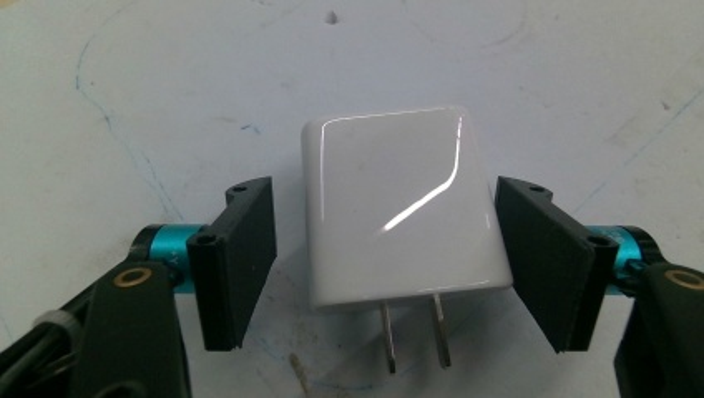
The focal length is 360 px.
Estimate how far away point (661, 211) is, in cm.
11.0
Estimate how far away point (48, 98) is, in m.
0.129
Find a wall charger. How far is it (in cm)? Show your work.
Pixel: (402, 206)
Edges: (309, 249), (499, 232)
Size in pixels = √((499 − 309)² + (249 − 232)²) = 191 px
True size ≈ 4.2 cm
Distance = focal length × true size / size in pixels = 360 × 4.2 / 191 = 7.9 cm
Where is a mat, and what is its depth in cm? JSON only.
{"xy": [166, 82], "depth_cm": 13.1}
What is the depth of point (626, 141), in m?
0.119
